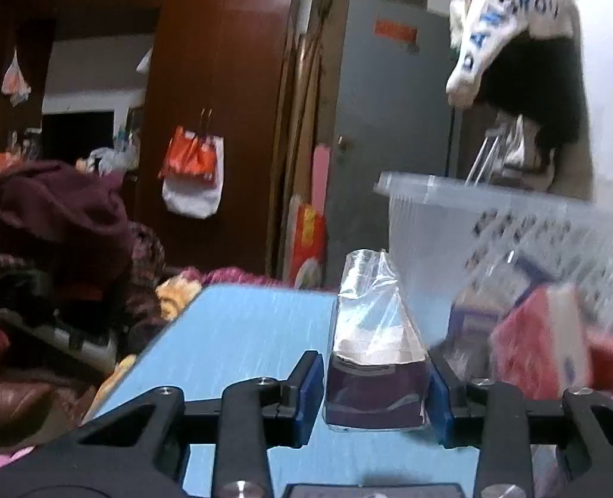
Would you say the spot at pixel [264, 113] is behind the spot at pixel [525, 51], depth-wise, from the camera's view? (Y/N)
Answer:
Y
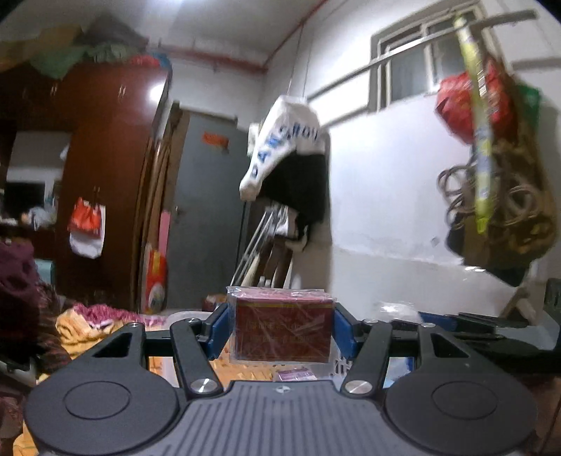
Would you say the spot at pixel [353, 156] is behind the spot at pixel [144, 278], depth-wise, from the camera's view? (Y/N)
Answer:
N
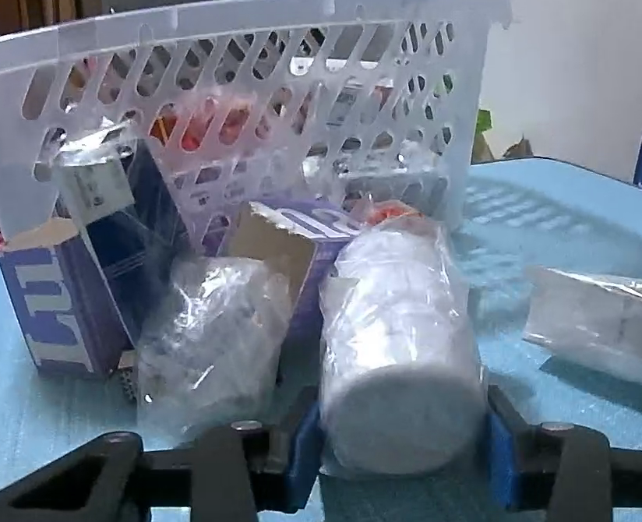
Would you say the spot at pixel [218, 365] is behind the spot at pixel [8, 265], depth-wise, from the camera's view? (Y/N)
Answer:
N
